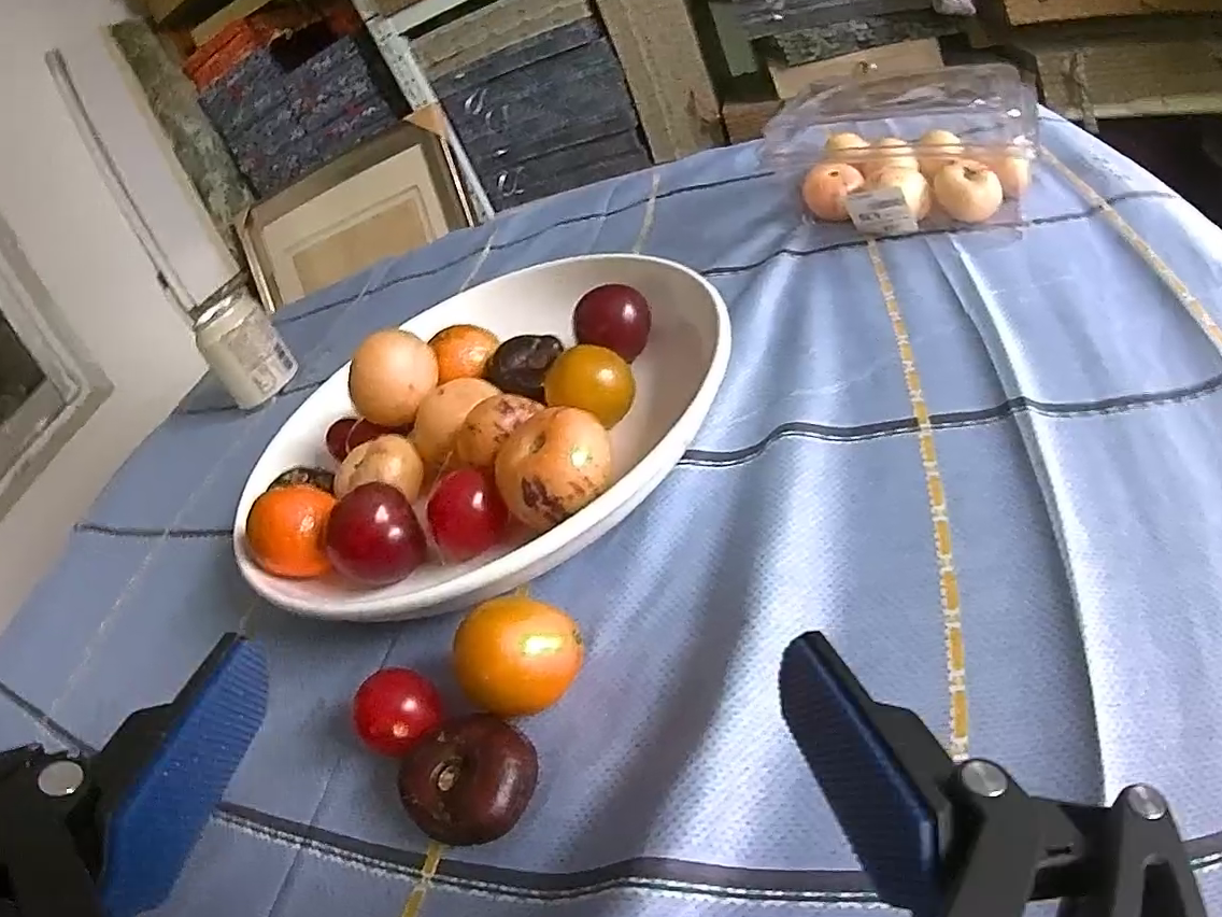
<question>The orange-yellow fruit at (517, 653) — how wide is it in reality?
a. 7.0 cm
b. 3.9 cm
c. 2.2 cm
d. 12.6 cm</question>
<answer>b</answer>
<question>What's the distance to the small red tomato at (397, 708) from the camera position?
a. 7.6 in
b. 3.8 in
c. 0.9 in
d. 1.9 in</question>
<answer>a</answer>
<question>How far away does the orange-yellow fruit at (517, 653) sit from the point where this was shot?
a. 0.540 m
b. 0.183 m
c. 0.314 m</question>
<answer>b</answer>
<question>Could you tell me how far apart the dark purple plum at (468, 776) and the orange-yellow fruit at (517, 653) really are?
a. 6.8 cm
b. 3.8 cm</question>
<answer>b</answer>
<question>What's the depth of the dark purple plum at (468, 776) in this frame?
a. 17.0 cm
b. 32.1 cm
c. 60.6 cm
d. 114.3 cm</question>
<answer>a</answer>
